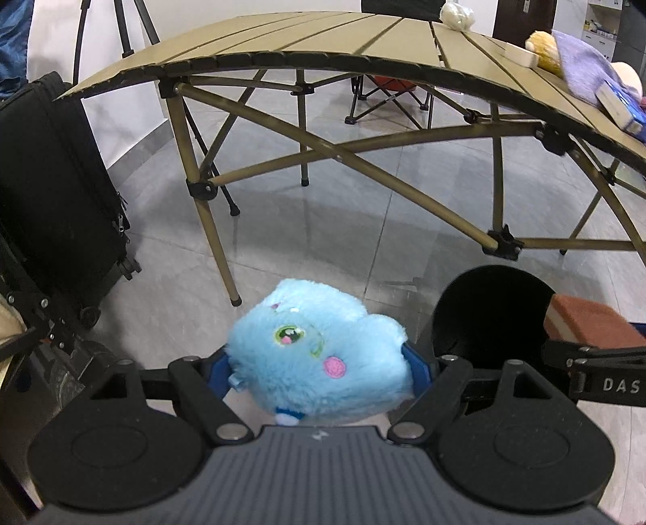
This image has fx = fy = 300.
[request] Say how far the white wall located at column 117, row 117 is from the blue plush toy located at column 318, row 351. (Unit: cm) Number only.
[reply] 118.9
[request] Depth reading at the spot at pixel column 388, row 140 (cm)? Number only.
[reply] 26.6
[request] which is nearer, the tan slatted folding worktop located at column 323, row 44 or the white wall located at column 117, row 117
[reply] tan slatted folding worktop
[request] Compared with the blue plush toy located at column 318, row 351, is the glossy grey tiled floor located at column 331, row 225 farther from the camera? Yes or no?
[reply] Yes.
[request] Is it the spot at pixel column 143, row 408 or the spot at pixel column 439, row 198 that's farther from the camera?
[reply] spot at pixel column 439, row 198
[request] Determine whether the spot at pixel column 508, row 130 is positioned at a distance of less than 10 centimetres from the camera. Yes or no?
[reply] No.
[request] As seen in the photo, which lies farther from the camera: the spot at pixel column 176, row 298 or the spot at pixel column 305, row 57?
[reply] spot at pixel column 176, row 298
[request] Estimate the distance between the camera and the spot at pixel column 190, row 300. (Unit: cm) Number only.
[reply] 63.4
